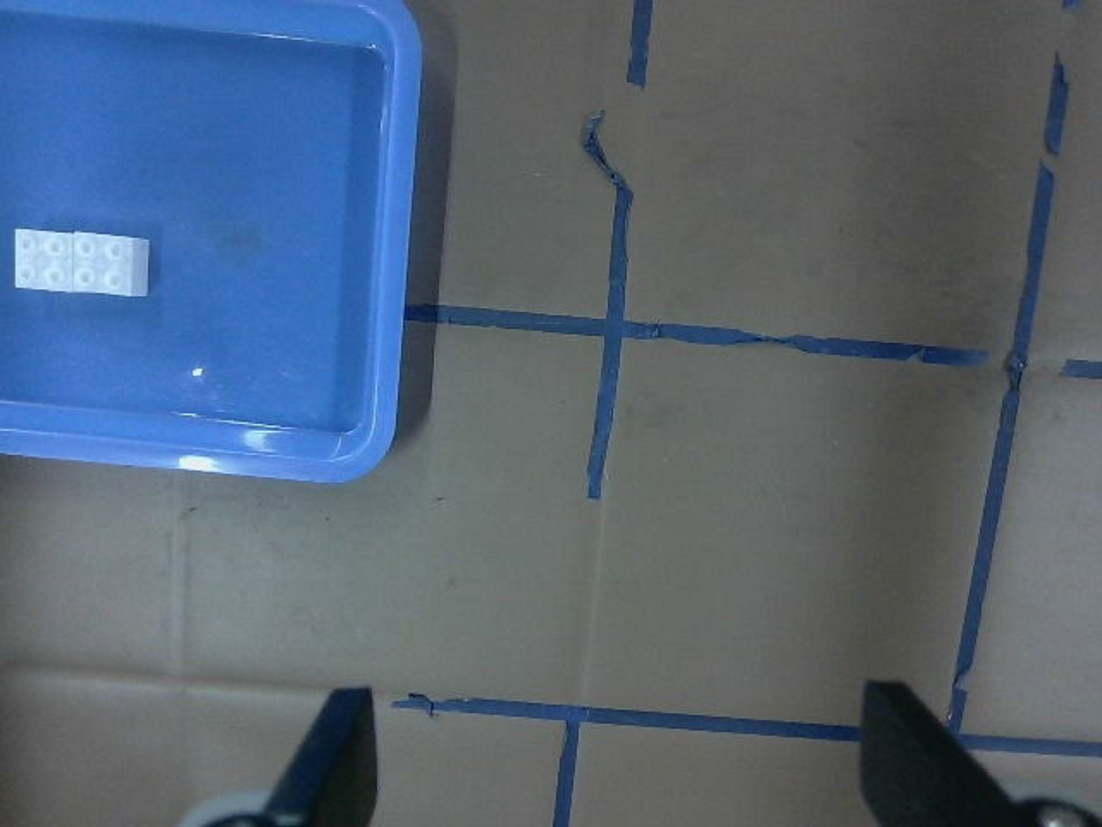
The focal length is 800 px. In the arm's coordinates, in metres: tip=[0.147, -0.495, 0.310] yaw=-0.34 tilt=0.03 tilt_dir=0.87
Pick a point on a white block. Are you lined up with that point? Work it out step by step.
White block: pixel (43, 254)
Going straight down, the gripper lands at: (570, 466)
Offset right in the picture ≈ -0.287 m
Offset up in the picture ≈ 0.127 m
Picture right, in the arm's axes = (cos(yaw), sin(yaw)) = (cos(-0.34), sin(-0.34)) = (0.943, -0.333)
Picture up, in the arm's axes = (-sin(yaw), cos(yaw)) = (0.333, 0.943)
Move = offset right * picture right + offset up * picture up = -0.287 * (0.943, -0.333) + 0.127 * (0.333, 0.943) = (-0.228, 0.215) m
Target = tip + move = (0.147, -0.495) + (-0.228, 0.215) = (-0.081, -0.280) m
Distance to move = sqrt((-0.228)^2 + 0.215^2) = 0.313 m
Lined up (within 0.02 m)? 0.313 >= 0.02, so no
